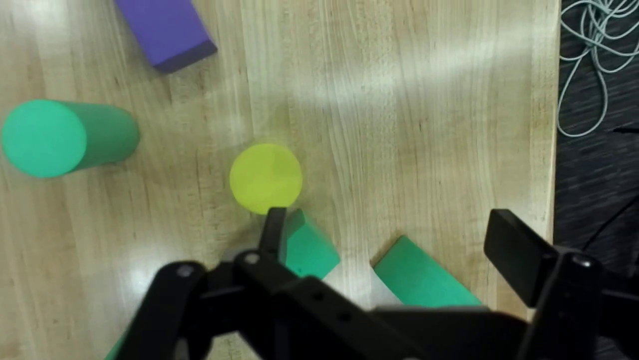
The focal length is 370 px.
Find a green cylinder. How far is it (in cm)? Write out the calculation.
Location: (65, 136)
Endpoints: (69, 102), (69, 171)
Size in the image = 171 - 102 = 69 px
True size ≈ 3.5 cm
Depth = focal length * true size / size in the image = 370 * 3.5 / 69 = 18.8 cm
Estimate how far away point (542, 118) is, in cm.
28.3
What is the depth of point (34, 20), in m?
0.239
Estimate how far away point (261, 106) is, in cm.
26.1
